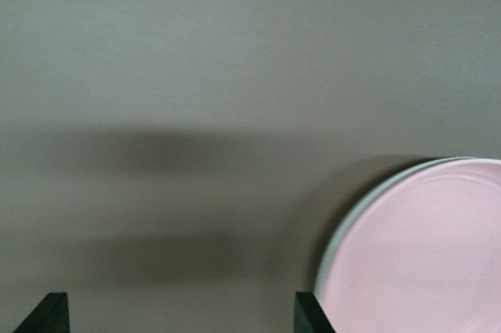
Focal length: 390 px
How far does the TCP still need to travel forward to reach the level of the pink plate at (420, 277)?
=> 5.2 in
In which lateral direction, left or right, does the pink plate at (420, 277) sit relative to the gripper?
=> right
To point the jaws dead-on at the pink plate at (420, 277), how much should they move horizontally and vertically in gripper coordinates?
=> 7.0 in right and 1.8 in down
